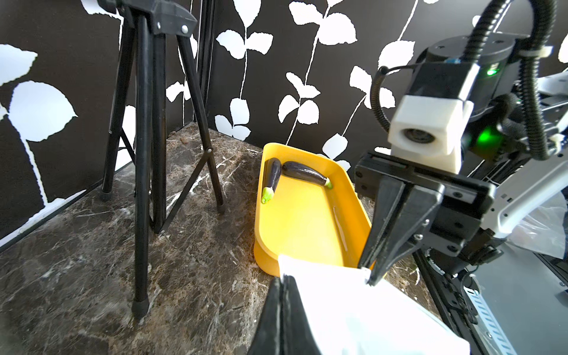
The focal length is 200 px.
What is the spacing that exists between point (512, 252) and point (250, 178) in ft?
2.924

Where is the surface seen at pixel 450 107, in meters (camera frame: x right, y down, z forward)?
(0.080, -0.028, 0.093)

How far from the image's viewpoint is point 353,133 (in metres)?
0.690

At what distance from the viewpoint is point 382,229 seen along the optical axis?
16.0 centimetres

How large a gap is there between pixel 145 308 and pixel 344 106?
66.4 centimetres

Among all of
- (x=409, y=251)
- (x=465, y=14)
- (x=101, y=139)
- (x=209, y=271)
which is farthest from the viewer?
(x=465, y=14)

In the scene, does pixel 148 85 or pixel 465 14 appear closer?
pixel 148 85

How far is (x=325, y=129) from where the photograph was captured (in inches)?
27.47

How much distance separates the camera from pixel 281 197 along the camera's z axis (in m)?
0.516

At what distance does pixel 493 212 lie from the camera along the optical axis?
36.2cm

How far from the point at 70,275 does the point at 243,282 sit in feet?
0.761

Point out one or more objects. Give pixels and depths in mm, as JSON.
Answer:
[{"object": "tray", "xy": [307, 230], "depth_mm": 456}]

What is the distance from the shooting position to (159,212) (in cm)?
31.4

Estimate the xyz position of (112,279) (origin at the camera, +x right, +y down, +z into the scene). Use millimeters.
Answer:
(-231, 140, 276)

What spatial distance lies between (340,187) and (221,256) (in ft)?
1.177

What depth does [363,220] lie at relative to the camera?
1.462ft

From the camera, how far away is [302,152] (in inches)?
22.98

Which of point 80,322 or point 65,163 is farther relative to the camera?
point 65,163
